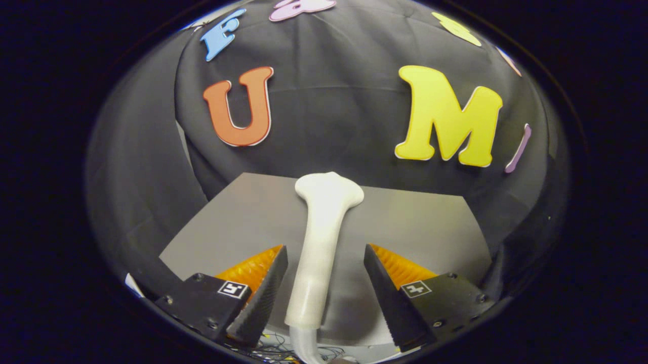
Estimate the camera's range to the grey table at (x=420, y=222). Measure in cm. 18.9 cm
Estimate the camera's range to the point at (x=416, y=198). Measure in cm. 23.3 cm
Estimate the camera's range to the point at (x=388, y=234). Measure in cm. 17.6 cm
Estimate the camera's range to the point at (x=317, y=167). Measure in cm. 42.4 cm
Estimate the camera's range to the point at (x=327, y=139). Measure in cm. 37.5 cm
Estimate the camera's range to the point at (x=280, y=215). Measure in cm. 20.4 cm
